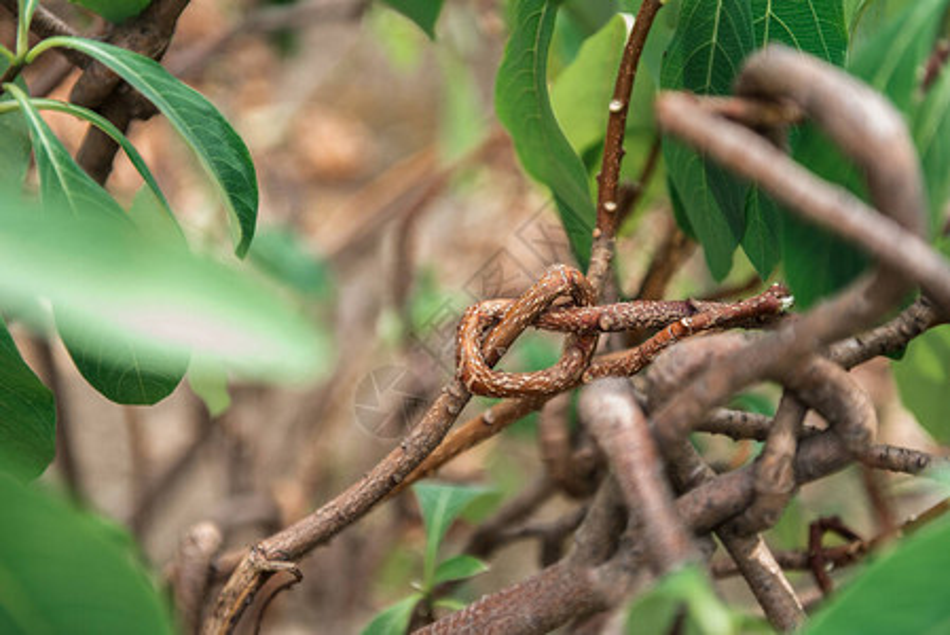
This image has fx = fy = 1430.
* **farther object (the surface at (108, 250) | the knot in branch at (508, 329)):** the knot in branch at (508, 329)
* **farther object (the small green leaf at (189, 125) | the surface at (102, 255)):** the small green leaf at (189, 125)
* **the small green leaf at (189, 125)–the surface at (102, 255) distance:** 162 millimeters
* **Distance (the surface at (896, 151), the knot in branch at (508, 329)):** 138 millimeters
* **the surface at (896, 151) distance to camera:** 335 millimeters
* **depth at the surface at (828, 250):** 379 millimeters
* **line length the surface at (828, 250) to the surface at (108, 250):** 185 millimeters
